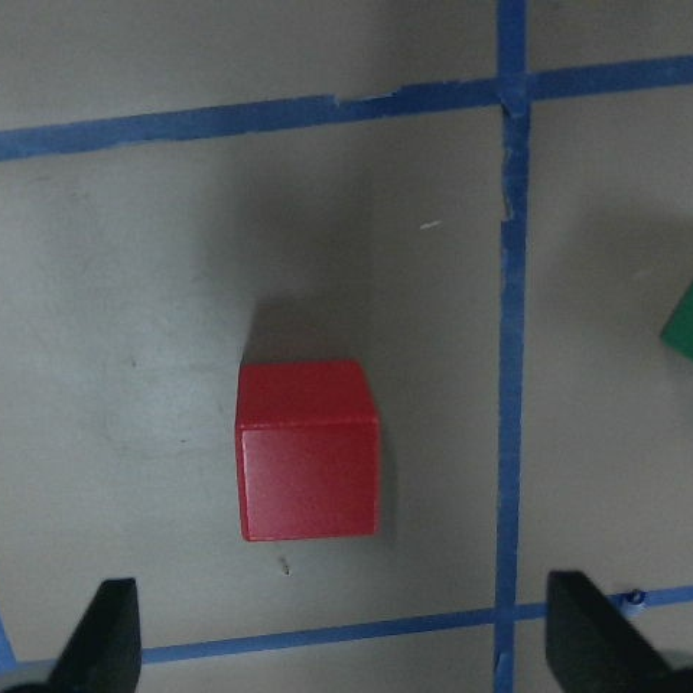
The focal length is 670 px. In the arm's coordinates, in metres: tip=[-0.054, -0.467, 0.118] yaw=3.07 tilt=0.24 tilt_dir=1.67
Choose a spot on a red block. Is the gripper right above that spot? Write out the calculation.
Red block: pixel (306, 451)
Going straight down, the gripper lands at: (315, 455)
Offset right in the image ~ -0.003 m
Offset up in the image ~ 0.002 m
Image right, in the arm's axes = (cos(yaw), sin(yaw)) = (cos(3.07), sin(3.07)) = (-0.997, 0.072)
Image up, in the arm's axes = (-sin(yaw), cos(yaw)) = (-0.072, -0.997)
Move = offset right * image right + offset up * image up = -0.003 * (-0.997, 0.072) + 0.002 * (-0.072, -0.997) = (0.003, -0.002) m
New position = tip + move = (-0.054, -0.467) + (0.003, -0.002) = (-0.051, -0.469) m
Distance to move = sqrt(0.003**2 + (-0.002)**2) = 0.004 m
Lined up (within 0.02 m)? 0.004 < 0.02, so yes
